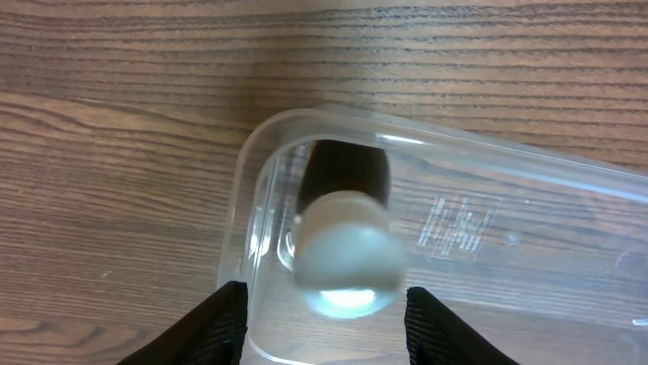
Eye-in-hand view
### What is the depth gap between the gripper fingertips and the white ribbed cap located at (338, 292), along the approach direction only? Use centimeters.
3.0

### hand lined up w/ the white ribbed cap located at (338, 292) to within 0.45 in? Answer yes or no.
No.

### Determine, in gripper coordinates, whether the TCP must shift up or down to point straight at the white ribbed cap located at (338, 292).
down

